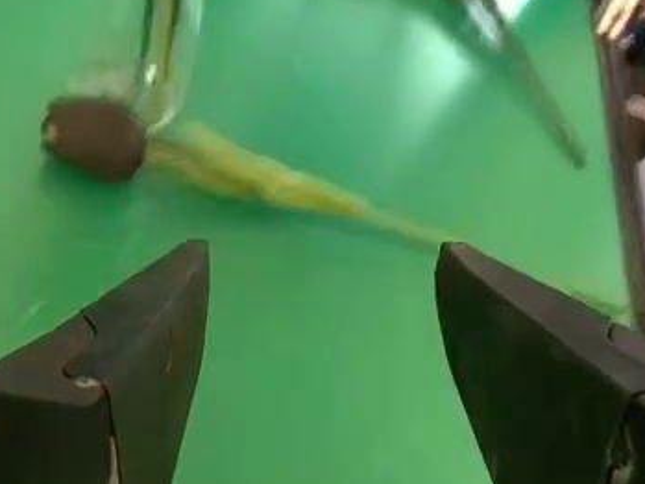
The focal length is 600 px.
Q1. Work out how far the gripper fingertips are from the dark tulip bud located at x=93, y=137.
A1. Close to 174 mm.

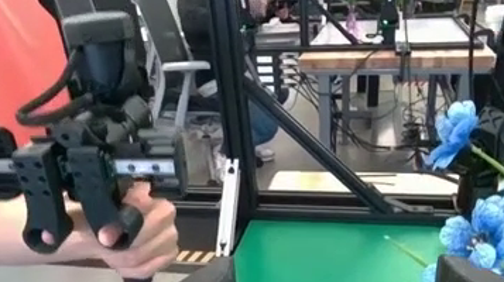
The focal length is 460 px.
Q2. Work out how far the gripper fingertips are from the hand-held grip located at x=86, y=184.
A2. Close to 247 mm.

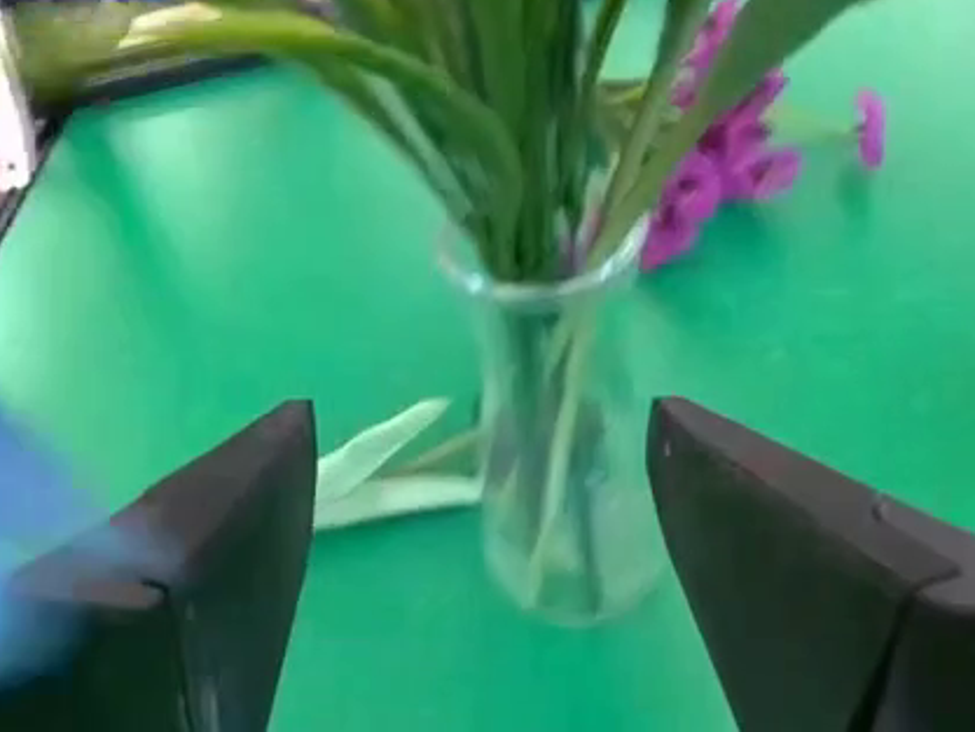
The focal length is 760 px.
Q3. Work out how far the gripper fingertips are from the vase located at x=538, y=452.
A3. Close to 87 mm.

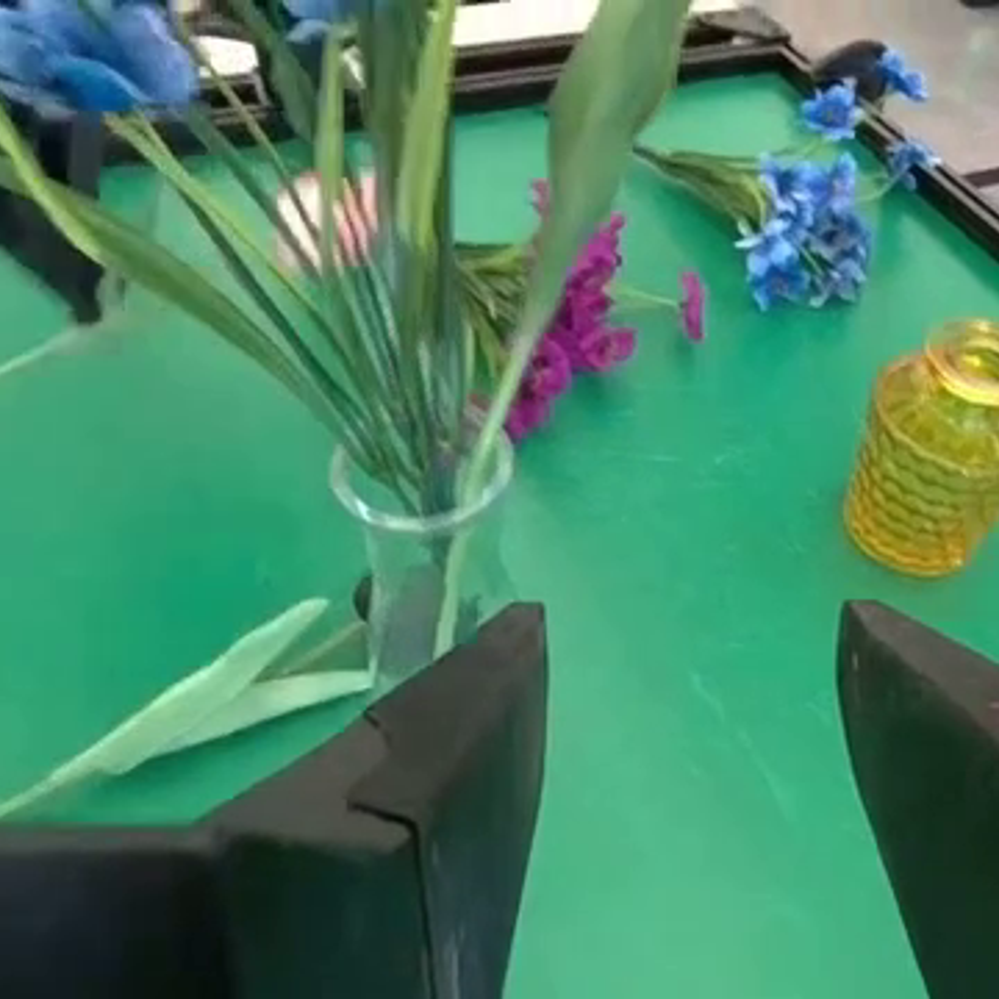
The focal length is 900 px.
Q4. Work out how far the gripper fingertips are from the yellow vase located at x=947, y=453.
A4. Close to 263 mm.

